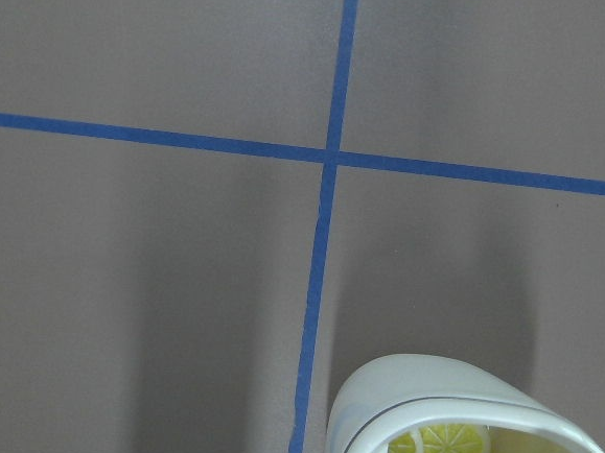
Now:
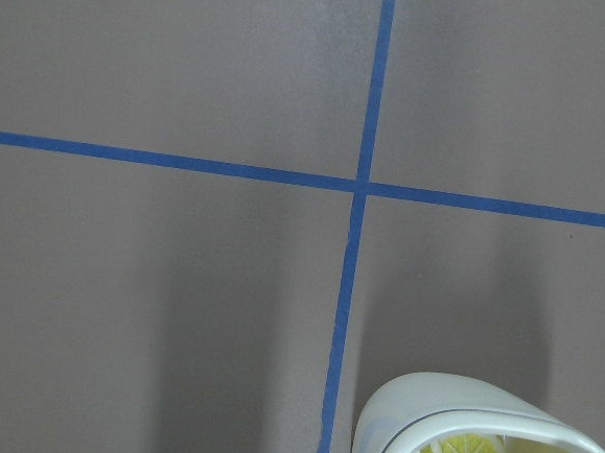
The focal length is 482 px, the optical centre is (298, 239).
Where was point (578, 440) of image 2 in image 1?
[562, 429]
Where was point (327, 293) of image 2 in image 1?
[297, 273]
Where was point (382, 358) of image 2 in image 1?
[358, 340]
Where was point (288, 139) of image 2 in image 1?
[251, 106]
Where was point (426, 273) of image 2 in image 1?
[403, 249]
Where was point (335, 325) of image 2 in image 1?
[307, 306]
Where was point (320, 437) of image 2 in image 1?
[293, 425]
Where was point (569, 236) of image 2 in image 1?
[556, 204]
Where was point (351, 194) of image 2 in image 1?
[321, 165]
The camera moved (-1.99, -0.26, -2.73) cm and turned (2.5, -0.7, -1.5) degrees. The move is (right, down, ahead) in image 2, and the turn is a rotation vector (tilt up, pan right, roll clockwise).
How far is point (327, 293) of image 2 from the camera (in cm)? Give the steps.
Match in image 1: (297, 273)
Lens distortion: small
Without the rotation = (297, 273) rotated by (-2.5, 0.7, 1.5) degrees = (302, 294)
Parallax in x = 302 − 327 = -25 px
Pixels from centre = 302 − 298 = 4 px
Depth = (focal length × move right − pixels from centre × move ahead) ÷ parallax = (482 × (-1.99) − 4 × (-2.73)) ÷ (-25) = (-959.18 − (-10.92)) ÷ (-25) = -948.26 ÷ (-25) = 37.9 cm
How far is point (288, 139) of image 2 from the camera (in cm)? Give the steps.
Match in image 1: (251, 106)
Lens distortion: small
Without the rotation = (251, 106) rotated by (-2.5, 0.7, 1.5) degrees = (261, 127)
Parallax in x = 261 − 288 = -27 px
Pixels from centre = 261 − 298 = -37 px
Depth = (focal length × move right − pixels from centre × move ahead) ÷ parallax = (482 × (-1.99) − (-37) × (-2.73)) ÷ (-27) = (-959.18 − 101.01) ÷ (-27) = -1060.19 ÷ (-27) = 39.3 cm
